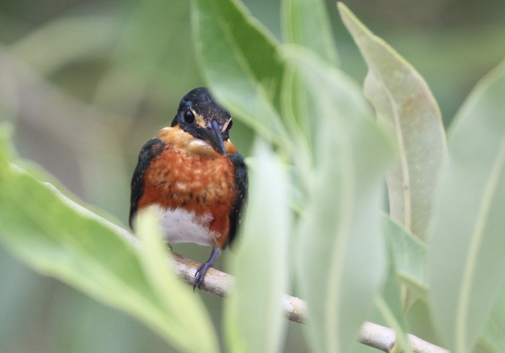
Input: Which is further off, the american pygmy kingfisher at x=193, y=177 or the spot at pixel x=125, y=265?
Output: I think the american pygmy kingfisher at x=193, y=177.
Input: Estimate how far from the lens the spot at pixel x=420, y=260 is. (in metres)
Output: 0.279 metres.
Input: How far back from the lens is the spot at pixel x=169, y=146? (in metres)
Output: I'd estimate 0.425 metres.
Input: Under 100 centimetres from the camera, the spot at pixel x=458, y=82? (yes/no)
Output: yes
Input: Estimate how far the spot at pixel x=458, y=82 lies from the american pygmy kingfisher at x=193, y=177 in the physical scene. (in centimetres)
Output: About 27.1 centimetres, straight-line.
